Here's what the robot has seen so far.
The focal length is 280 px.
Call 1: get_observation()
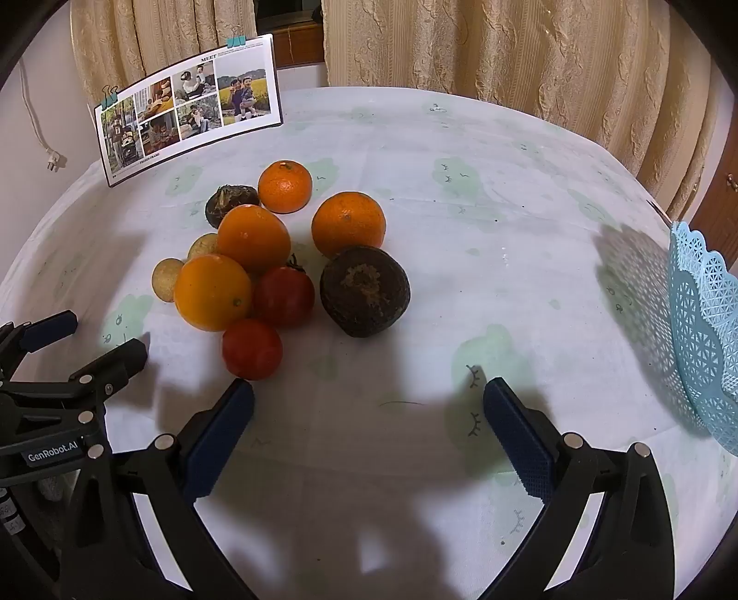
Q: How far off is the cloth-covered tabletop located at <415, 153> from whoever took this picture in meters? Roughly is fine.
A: ~0.25 m
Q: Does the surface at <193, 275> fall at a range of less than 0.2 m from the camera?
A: yep
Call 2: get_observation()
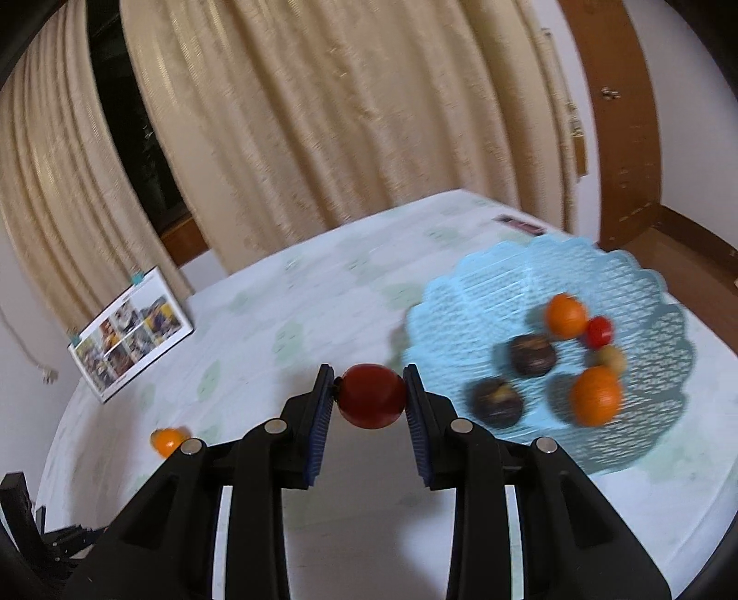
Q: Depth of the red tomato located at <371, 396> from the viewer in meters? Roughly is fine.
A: ~0.10 m
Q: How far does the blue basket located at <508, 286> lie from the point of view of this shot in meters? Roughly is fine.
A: ~0.24 m
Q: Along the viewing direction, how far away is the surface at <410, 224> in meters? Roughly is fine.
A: ~0.48 m
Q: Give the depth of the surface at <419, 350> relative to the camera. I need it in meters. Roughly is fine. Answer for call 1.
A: ~0.13 m
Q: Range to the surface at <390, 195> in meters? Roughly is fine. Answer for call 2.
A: ~0.70 m
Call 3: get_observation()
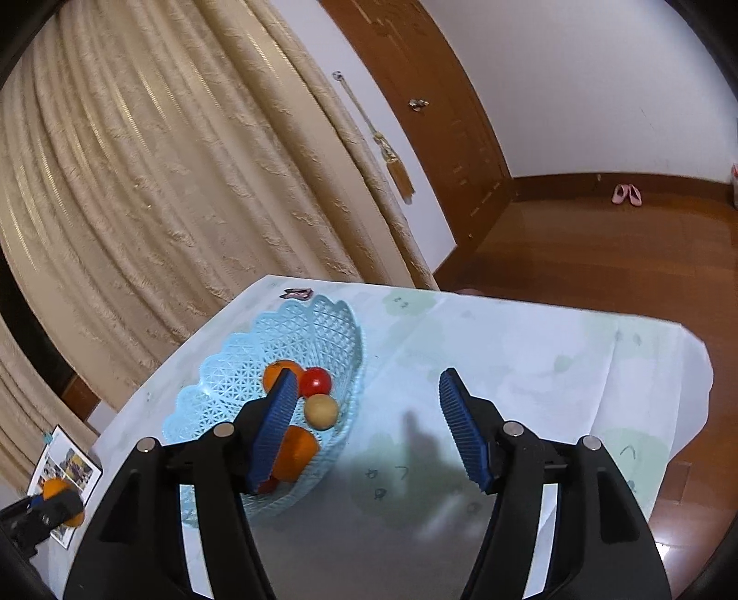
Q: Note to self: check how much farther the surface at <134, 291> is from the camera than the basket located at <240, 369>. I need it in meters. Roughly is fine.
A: ~0.36 m
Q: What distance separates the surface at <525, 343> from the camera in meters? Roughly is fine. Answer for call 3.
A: ~0.16 m
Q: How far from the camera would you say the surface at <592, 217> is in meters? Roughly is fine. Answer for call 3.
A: ~1.36 m
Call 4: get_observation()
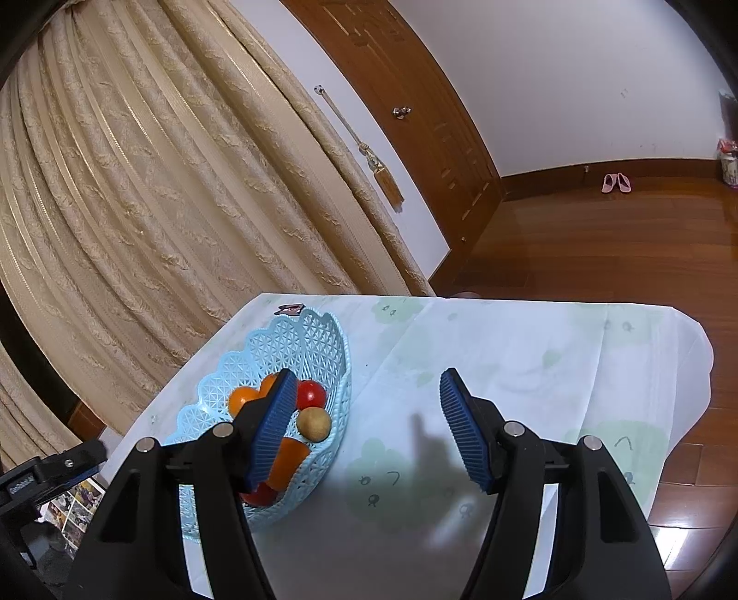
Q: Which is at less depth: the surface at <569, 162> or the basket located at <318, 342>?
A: the basket located at <318, 342>
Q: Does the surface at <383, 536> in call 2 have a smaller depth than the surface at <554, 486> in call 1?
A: nope
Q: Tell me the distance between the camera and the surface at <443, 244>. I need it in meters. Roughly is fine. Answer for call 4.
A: ~1.55 m
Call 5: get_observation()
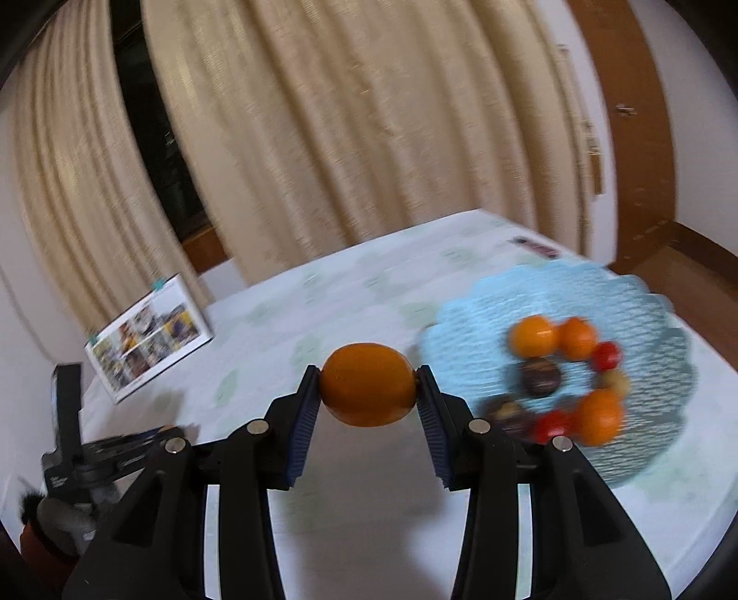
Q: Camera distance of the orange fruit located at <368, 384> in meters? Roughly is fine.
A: ~0.11 m
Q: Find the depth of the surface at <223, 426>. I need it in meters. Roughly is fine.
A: ~0.28 m
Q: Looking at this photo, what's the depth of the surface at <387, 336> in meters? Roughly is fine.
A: ~0.32 m
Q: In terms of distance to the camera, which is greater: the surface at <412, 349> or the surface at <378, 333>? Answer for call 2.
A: the surface at <378, 333>
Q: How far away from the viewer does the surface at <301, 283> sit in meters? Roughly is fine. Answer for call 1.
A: ~0.12 m
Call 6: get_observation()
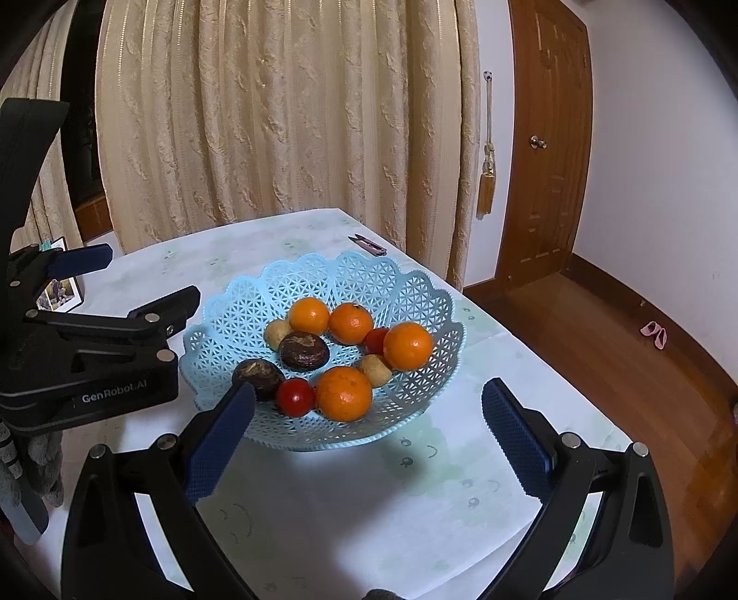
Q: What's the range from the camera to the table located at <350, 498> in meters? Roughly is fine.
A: ~0.14 m
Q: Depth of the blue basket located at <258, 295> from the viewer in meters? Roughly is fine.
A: ~0.27 m
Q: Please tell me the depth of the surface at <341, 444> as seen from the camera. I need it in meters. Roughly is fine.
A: ~0.12 m
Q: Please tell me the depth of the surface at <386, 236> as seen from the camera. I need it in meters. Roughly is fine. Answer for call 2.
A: ~0.48 m
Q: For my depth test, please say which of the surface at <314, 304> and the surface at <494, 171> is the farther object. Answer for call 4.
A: the surface at <494, 171>
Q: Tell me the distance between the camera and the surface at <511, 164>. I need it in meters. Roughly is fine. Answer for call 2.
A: ~0.71 m
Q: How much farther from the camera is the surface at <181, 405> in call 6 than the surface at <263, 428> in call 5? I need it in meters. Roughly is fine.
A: 0.13 m
